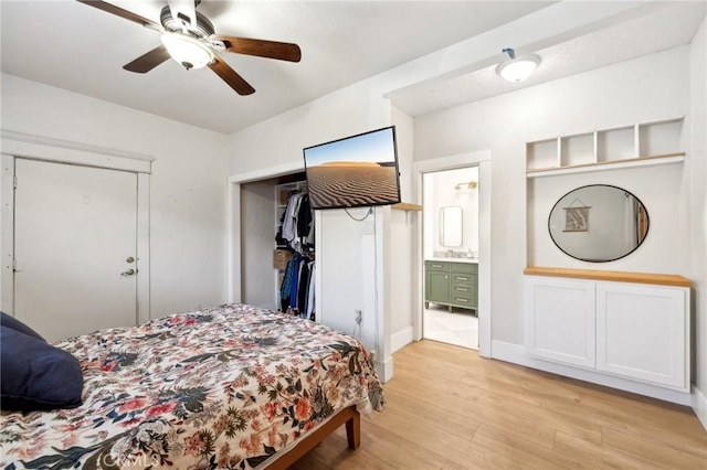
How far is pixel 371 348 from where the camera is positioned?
2.49 m

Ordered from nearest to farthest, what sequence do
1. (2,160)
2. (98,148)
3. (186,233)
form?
(2,160) → (98,148) → (186,233)

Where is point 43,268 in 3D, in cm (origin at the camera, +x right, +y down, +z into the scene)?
(-270, 29, 254)

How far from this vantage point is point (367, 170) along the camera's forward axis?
7.63 ft

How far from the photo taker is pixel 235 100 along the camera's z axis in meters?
2.89

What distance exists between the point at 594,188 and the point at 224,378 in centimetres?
303

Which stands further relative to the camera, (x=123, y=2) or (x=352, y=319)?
(x=352, y=319)

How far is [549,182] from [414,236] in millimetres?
1376

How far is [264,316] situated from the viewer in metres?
2.15

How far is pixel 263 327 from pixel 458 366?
1836mm

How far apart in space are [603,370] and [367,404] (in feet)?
6.32

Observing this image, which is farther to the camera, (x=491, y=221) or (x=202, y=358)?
(x=491, y=221)

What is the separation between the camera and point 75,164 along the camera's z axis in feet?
8.91

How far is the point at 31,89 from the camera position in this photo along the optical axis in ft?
8.14

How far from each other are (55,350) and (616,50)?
376cm

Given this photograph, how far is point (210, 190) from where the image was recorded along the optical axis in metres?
3.68

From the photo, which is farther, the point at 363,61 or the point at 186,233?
the point at 186,233

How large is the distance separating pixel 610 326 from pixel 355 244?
81.3 inches

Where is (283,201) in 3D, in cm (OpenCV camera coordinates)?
(-107, -51, 445)

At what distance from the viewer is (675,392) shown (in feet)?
6.77

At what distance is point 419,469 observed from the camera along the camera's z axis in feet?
4.96

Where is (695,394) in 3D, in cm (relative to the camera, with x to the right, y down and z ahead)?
(228, 107, 195)

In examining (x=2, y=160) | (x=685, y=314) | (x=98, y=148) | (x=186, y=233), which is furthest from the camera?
(x=186, y=233)
